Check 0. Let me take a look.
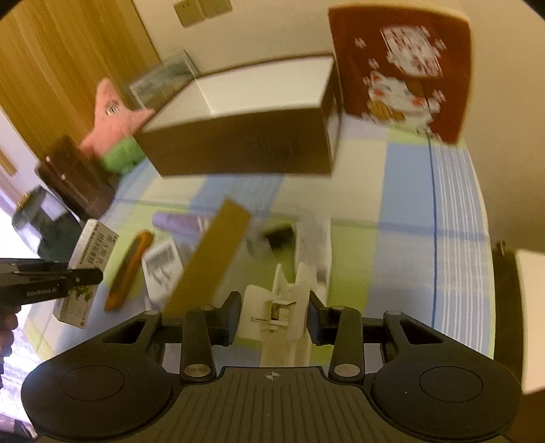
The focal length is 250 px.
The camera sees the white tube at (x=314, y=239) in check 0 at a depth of 12.3 in.
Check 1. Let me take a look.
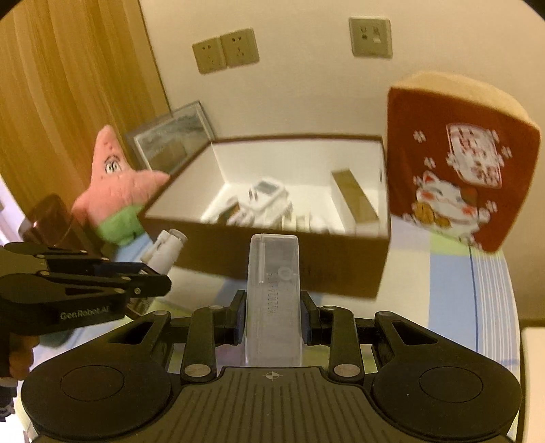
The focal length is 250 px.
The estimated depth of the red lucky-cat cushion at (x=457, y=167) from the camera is 10.9 in.
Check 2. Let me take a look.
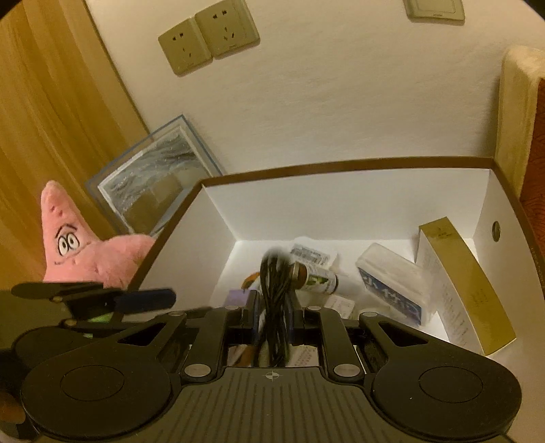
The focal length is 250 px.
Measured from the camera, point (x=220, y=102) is 15.2 in away.
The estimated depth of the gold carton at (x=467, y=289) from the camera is 6.3 in.
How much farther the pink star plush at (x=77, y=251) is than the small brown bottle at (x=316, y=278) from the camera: 2.1 in.
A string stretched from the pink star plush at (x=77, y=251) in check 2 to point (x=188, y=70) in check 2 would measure 13.2 in.
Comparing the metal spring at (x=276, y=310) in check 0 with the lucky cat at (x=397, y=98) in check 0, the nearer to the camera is the metal spring.
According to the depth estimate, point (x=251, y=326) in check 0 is 5.0 in from the camera.
